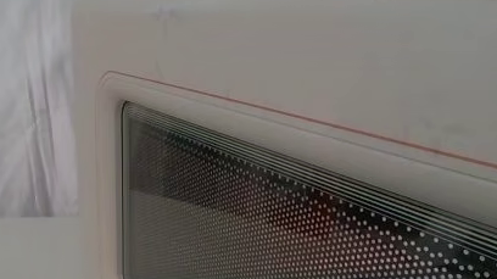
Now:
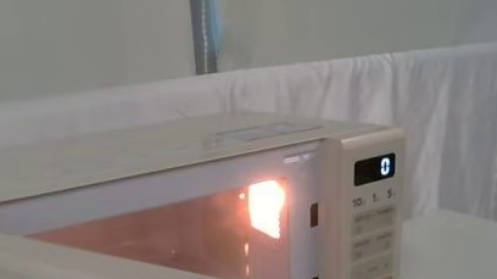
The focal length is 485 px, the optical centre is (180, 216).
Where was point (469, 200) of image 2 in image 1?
out of view
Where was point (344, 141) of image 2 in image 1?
out of view
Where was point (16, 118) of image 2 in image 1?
out of view
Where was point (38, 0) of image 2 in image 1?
out of view
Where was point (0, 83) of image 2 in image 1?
out of view
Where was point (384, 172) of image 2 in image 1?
out of view
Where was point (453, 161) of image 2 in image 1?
out of view
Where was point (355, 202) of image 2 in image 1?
out of view
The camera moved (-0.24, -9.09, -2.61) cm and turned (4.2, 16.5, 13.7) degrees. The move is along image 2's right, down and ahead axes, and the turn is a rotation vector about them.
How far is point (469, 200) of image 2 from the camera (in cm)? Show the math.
Same point in image 1: out of view, so can't triangulate
Depth by eye ~ 107.4 cm
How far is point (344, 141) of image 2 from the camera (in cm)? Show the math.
Same point in image 1: out of view, so can't triangulate
Depth by eye ~ 43.2 cm
